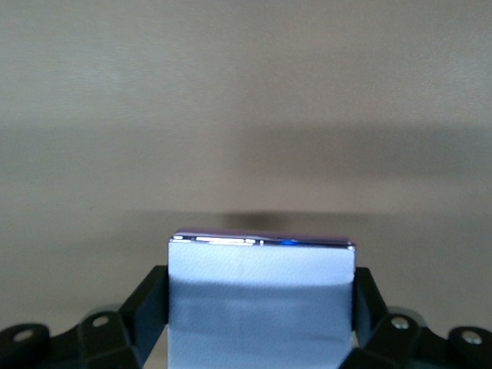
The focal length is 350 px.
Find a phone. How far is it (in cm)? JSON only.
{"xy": [258, 301], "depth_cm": 13.4}
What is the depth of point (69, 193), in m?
0.195
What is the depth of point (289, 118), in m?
0.193
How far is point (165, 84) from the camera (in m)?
0.189
